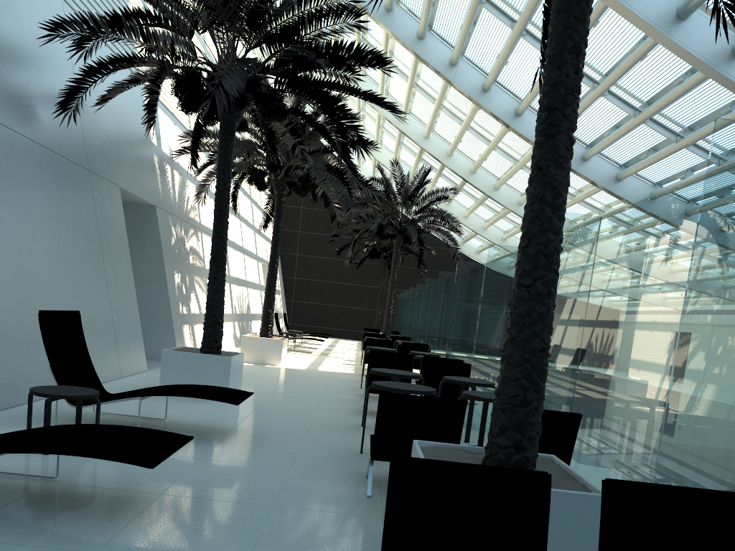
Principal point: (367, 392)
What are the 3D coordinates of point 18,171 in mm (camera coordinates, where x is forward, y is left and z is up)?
(7667, 4279, 2706)

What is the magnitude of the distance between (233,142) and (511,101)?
27.3ft

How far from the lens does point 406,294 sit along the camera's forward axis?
1013 inches

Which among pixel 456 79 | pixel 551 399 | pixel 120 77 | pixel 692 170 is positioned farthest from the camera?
pixel 456 79

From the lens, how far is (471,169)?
20.6 m

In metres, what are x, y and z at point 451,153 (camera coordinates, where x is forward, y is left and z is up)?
(20.47, -2.76, 7.79)

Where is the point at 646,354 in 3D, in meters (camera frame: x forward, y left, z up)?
(4.74, -2.11, 0.28)

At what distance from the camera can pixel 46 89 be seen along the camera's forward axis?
864 cm

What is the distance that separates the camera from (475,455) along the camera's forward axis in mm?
4183

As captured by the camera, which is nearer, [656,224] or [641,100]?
[656,224]

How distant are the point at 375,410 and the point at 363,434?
322 centimetres

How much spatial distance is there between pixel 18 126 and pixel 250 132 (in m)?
7.07

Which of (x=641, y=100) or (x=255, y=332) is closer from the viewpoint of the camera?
(x=641, y=100)

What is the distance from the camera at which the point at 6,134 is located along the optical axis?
7.49 metres

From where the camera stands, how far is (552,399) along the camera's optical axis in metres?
6.20

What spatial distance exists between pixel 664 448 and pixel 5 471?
4.46 meters

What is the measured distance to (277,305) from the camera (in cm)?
3036

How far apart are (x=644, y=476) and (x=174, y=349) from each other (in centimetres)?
708

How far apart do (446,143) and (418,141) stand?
0.93 meters

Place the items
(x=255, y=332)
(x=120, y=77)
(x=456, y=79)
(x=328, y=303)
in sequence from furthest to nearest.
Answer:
(x=328, y=303)
(x=255, y=332)
(x=456, y=79)
(x=120, y=77)

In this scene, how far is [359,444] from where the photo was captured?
7.13 meters

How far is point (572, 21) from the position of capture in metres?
3.59

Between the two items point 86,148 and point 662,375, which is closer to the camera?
point 662,375
